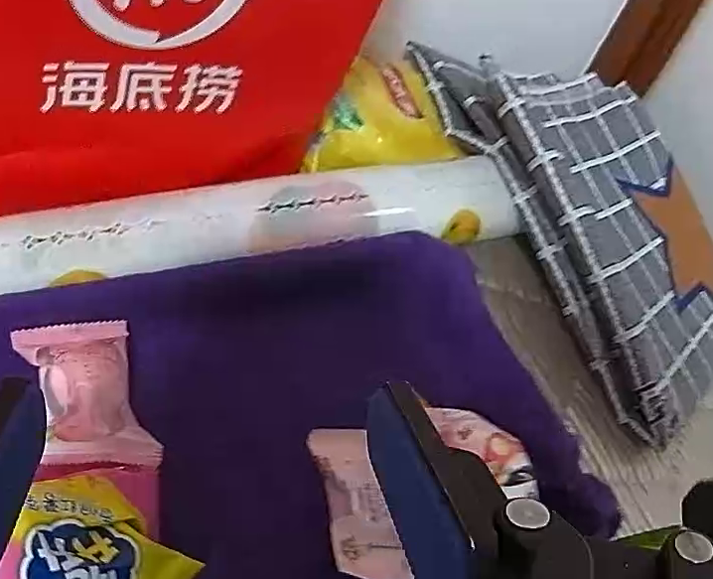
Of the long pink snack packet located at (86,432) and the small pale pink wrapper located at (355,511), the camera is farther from the small pale pink wrapper.
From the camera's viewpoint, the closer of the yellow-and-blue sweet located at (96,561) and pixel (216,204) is the yellow-and-blue sweet located at (96,561).
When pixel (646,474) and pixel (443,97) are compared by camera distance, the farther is pixel (443,97).
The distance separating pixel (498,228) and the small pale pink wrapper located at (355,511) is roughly 24.6 centimetres.
